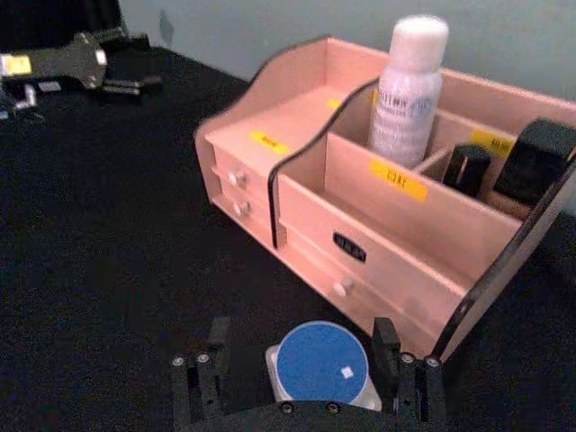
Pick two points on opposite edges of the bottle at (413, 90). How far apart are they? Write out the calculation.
True size ≈ 4.3 cm
Edge pixels: (379, 82), (438, 96)
Apparent size = √((438 - 379)² + (96 - 82)²) = 61 px
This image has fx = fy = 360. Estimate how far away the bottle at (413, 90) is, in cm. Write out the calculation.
Depth = focal length × true size / apparent size = 360 × 4.3 / 61 = 25.4 cm
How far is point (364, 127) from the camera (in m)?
0.334
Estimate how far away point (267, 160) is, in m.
0.314
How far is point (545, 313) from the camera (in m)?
0.281
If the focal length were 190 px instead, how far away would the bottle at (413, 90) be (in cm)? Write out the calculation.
Depth = focal length × true size / apparent size = 190 × 4.3 / 61 = 13.4 cm
